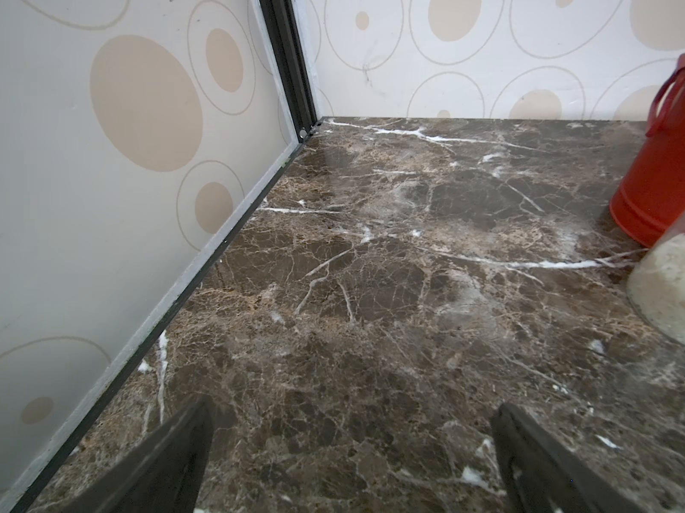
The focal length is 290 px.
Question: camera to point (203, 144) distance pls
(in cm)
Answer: 32

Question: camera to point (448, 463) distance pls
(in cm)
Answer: 15

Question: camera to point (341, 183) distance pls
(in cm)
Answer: 32

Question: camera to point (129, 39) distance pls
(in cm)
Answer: 24

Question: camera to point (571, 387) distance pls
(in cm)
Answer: 16

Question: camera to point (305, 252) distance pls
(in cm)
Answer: 26

